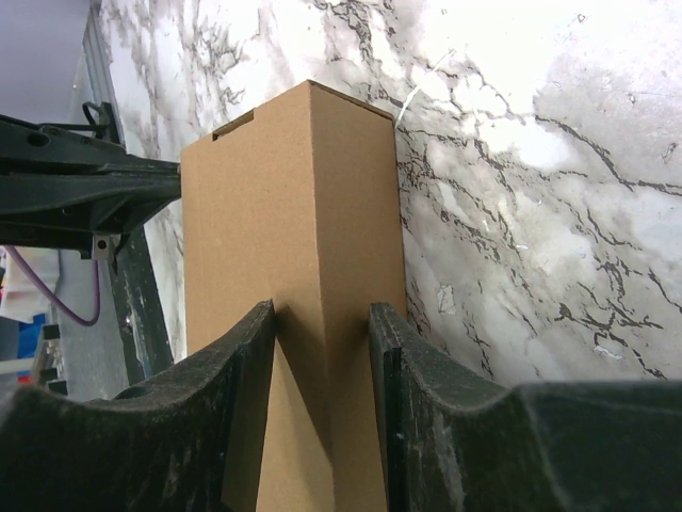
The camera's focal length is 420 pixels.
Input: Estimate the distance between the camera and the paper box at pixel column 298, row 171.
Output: It's 142 mm away.
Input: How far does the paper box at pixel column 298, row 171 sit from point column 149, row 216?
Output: ~160 mm
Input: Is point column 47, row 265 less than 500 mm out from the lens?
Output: nope
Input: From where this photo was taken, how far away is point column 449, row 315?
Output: That's 159 mm.
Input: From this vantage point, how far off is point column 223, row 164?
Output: About 175 mm from the camera.
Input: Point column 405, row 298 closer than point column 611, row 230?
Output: nope
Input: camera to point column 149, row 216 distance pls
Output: It's roughly 261 mm from the lens.
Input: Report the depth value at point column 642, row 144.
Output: It's roughly 113 mm from the lens.
